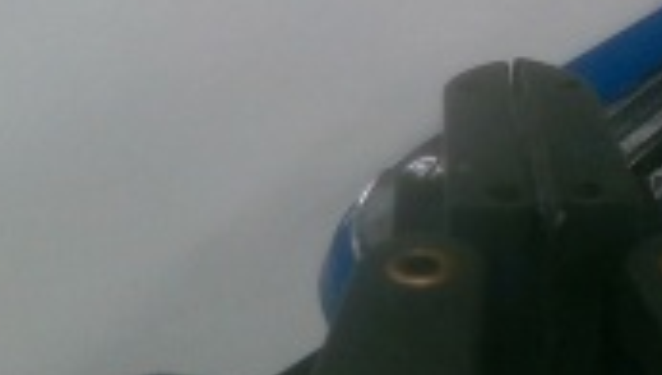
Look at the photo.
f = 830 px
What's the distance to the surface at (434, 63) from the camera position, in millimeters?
~163 mm

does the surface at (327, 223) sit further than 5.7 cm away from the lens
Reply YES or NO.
YES

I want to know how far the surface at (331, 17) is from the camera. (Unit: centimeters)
~17.2 cm

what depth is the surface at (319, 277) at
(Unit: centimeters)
~13.4 cm

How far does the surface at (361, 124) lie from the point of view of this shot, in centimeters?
~15.4 cm

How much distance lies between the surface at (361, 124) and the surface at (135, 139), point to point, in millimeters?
~41 mm

